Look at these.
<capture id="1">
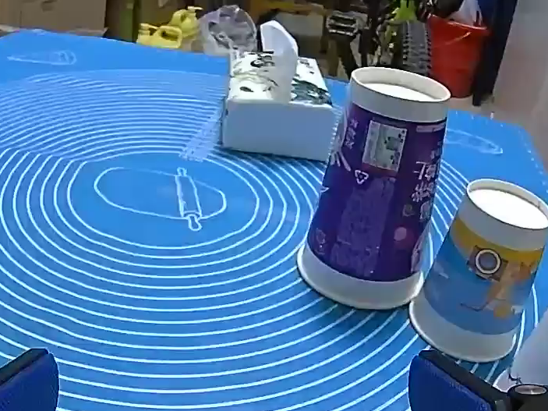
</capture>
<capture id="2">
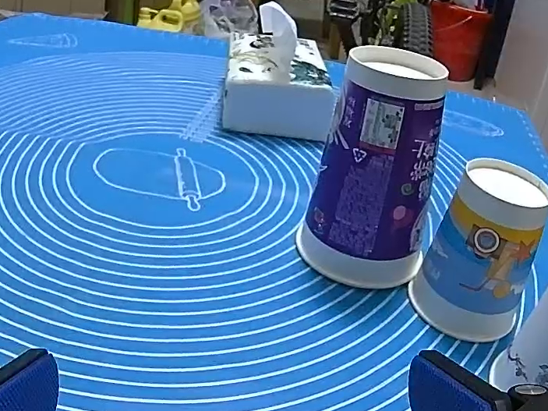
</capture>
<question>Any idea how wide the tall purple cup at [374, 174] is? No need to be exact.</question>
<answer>Approximately 6 cm</answer>
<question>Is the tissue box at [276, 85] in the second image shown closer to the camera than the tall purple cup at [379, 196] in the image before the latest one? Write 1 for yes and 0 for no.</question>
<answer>0</answer>
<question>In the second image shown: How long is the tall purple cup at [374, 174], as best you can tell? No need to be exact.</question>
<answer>Approximately 14 cm</answer>
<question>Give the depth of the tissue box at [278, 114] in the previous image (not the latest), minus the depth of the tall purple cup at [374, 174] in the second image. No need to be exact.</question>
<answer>16 cm</answer>
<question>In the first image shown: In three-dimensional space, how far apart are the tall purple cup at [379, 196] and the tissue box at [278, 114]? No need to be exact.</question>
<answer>Approximately 18 cm</answer>
